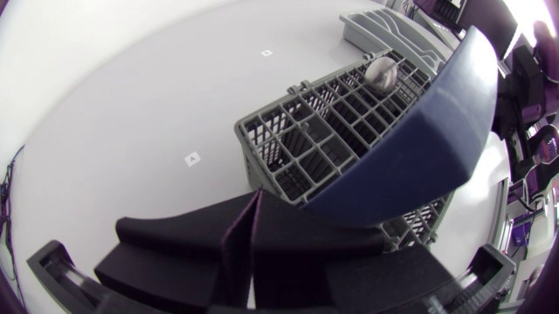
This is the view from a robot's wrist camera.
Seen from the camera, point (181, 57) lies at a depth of 33.2 cm.
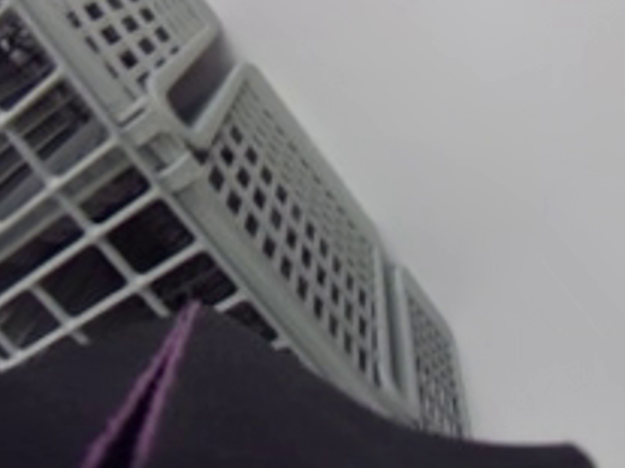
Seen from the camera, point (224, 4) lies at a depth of 23.1 cm.
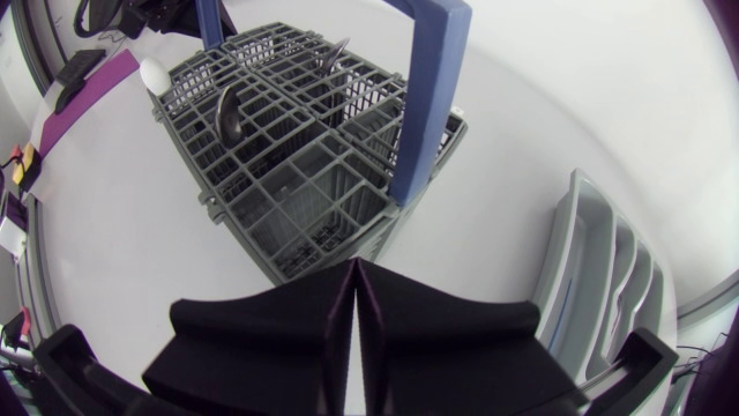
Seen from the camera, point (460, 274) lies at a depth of 22.9 cm.
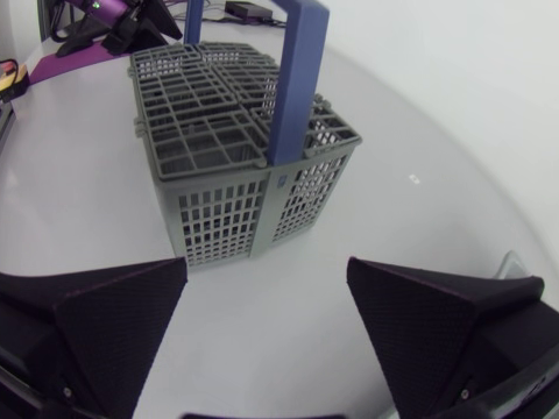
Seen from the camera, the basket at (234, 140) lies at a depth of 16.0 cm.
